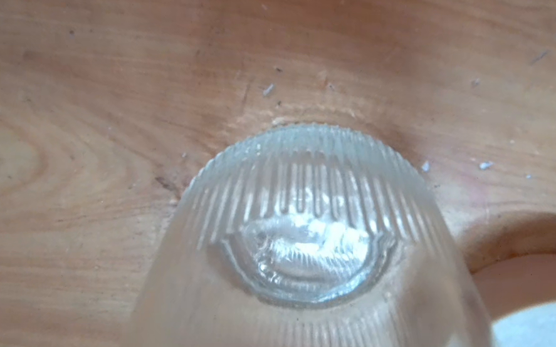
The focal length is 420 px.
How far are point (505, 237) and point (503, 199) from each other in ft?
0.046

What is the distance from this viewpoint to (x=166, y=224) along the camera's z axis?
14.2 centimetres

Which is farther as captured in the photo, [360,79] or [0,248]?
[0,248]

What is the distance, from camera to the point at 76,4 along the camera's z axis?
0.371ft

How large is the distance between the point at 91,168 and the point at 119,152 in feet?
0.035

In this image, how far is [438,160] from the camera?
12.5cm

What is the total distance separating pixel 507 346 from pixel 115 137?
0.447 feet

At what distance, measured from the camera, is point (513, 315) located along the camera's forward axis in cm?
12.6

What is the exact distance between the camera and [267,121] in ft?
0.405

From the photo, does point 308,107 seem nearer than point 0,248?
Yes

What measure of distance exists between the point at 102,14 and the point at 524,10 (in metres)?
0.112

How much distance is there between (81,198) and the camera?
140mm

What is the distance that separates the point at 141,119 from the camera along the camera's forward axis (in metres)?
0.126

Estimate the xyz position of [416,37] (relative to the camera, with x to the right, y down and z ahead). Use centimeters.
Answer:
(3.8, -3.5, 11.0)

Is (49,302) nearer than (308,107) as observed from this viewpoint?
No

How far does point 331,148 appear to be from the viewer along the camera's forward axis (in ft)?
0.397

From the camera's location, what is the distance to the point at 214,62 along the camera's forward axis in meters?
0.117

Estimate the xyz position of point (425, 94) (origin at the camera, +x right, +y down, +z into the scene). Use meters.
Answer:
(0.043, -0.021, 0.117)

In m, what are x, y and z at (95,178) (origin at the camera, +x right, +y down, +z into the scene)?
(-0.056, 0.001, 0.137)

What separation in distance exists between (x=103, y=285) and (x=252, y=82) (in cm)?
8.9

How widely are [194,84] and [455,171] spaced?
82mm
